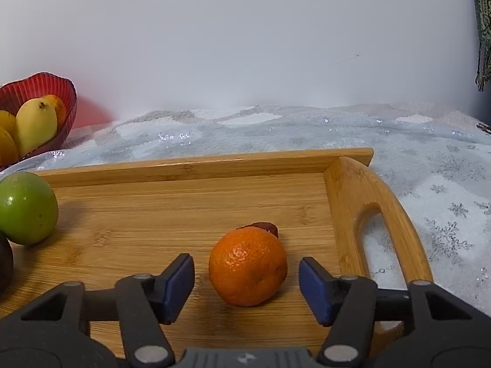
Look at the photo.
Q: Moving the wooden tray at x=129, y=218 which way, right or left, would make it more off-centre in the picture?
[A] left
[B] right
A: A
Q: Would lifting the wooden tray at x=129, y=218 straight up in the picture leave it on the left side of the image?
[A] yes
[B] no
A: A
